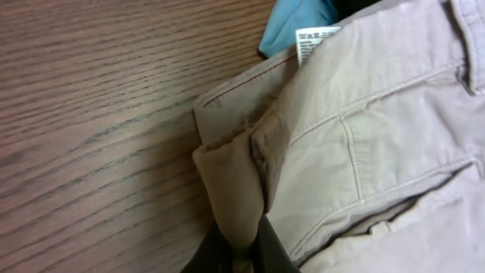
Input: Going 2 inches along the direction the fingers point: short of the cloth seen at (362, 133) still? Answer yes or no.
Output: yes
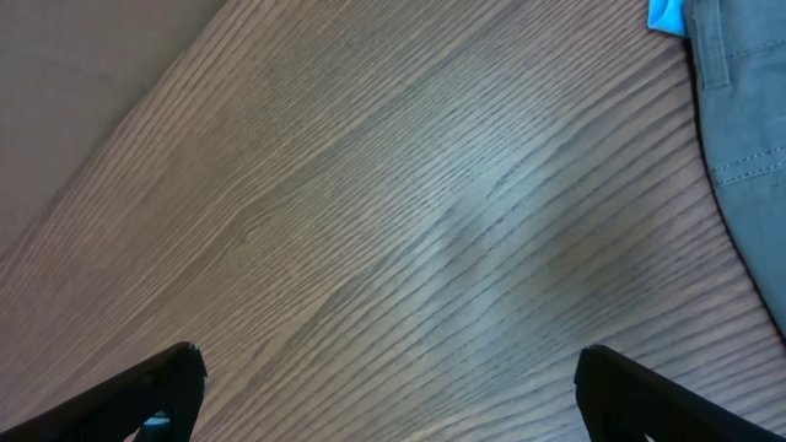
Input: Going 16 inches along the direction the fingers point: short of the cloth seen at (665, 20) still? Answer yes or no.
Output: no
